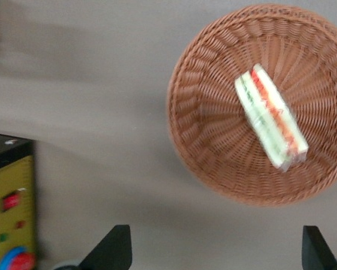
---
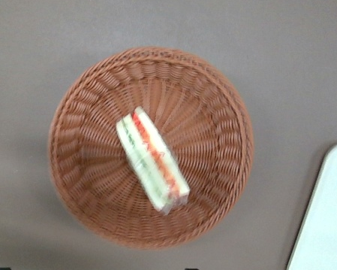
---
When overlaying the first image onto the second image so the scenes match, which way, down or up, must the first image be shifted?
down

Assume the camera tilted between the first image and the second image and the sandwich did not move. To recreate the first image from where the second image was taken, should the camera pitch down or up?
down

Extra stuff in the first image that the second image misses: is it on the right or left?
left

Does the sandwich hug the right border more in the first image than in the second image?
yes

